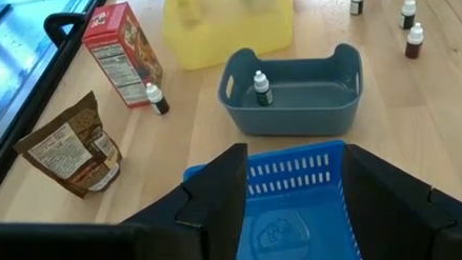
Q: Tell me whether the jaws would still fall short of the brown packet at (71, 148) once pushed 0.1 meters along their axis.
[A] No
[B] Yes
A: [B] Yes
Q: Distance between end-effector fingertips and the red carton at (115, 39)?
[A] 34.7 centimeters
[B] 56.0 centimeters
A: [A] 34.7 centimeters
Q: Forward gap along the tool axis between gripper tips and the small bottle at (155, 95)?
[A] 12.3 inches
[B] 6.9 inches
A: [A] 12.3 inches
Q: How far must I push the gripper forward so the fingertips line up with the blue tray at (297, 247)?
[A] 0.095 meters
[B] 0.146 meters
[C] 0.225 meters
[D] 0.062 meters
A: [B] 0.146 meters
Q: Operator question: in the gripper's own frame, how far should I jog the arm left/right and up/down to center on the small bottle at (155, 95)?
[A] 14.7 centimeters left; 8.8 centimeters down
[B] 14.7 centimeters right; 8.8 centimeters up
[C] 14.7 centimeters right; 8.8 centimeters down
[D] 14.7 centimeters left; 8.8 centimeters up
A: [A] 14.7 centimeters left; 8.8 centimeters down
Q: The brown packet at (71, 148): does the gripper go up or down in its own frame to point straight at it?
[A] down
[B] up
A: [A] down
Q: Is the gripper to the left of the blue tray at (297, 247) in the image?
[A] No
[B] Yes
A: [B] Yes
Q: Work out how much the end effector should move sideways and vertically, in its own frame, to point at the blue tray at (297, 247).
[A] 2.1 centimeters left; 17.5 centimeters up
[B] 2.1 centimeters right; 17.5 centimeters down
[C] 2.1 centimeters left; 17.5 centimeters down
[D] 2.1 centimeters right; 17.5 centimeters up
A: [B] 2.1 centimeters right; 17.5 centimeters down
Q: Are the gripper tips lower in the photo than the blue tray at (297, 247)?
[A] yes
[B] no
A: [B] no
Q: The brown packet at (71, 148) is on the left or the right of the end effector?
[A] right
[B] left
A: [B] left
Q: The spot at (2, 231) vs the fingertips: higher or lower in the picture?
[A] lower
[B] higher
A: [A] lower
